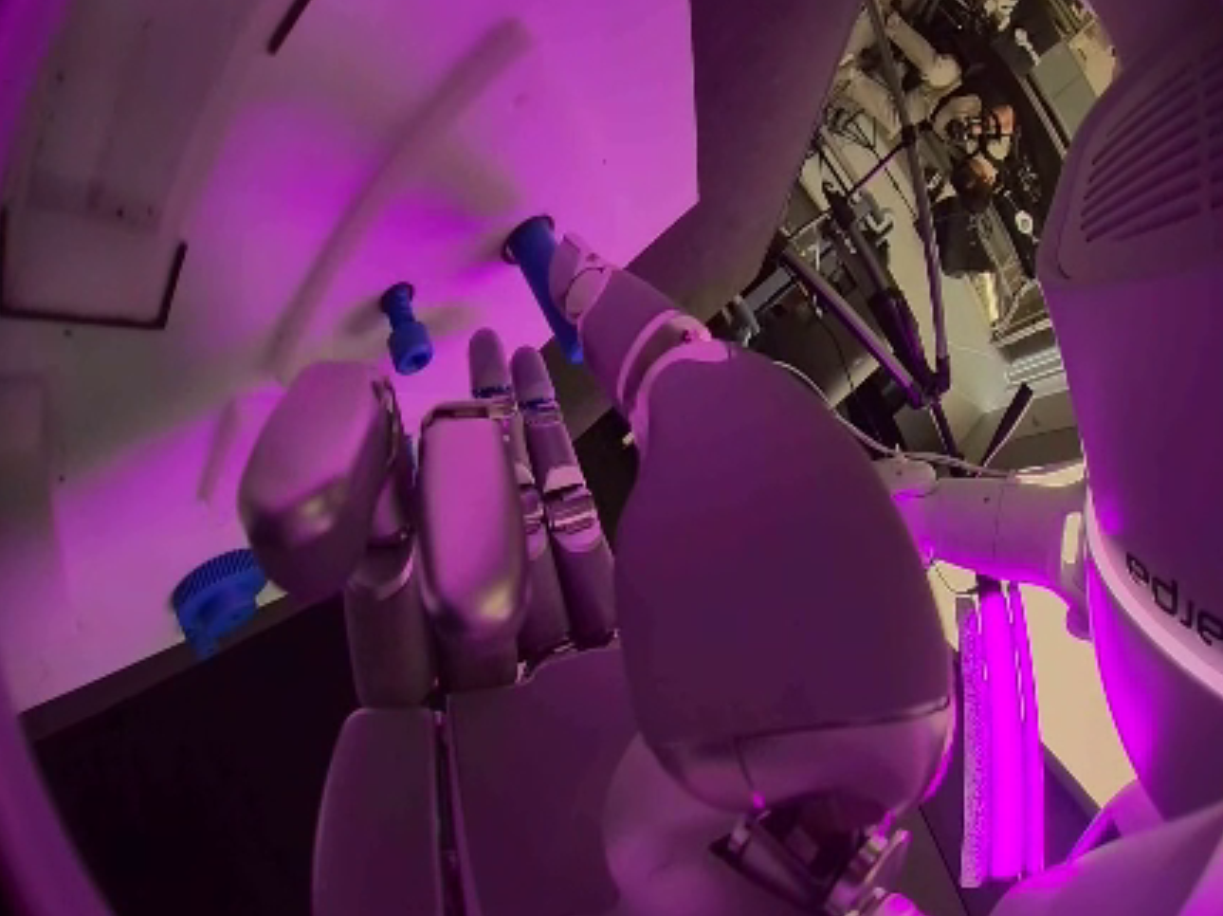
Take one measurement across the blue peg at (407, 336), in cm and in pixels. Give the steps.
Real size ≈ 2.5 cm
Edges: (391, 288), (419, 372)
Size in the image = √((419 - 391)² + (372 - 288)²) = 89 px
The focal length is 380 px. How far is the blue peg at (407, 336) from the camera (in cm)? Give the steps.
Distance = focal length × real size / size in the image = 380 × 2.5 / 89 = 10.7 cm
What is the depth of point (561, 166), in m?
0.125
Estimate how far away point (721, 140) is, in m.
0.190
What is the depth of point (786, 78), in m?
0.173
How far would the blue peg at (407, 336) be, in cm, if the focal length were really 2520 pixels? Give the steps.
Distance = focal length × real size / size in the image = 2520 × 2.5 / 89 = 70.8 cm
